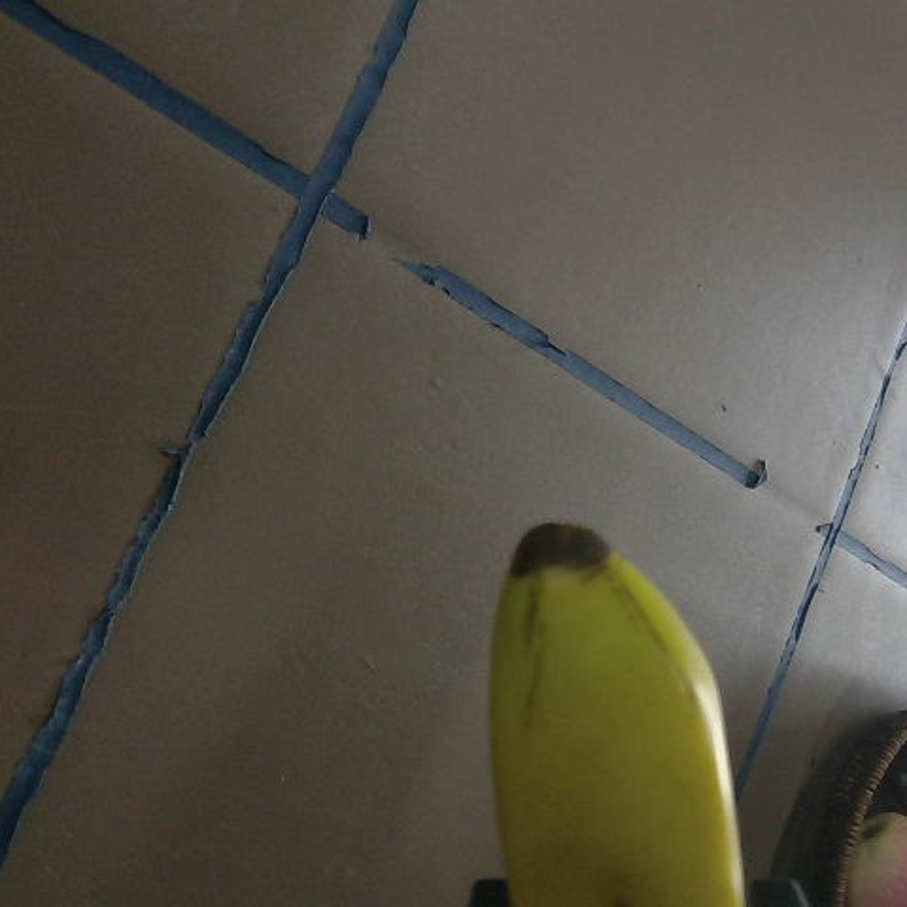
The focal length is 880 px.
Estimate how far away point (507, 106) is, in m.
0.386
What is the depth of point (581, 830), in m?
0.127
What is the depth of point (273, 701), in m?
0.356
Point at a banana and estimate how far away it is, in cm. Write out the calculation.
Position in the image: (616, 811)
Opposite edges: (491, 727), (721, 708)
Apparent size = sqrt((721 - 491)**2 + (727 - 708)**2) = 231 px
Actual size ~ 3.6 cm
Distance from the camera = focal length * actual size / apparent size = 880 * 3.6 / 231 = 13.7 cm
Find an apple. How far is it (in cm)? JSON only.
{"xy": [902, 868], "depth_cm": 55.9}
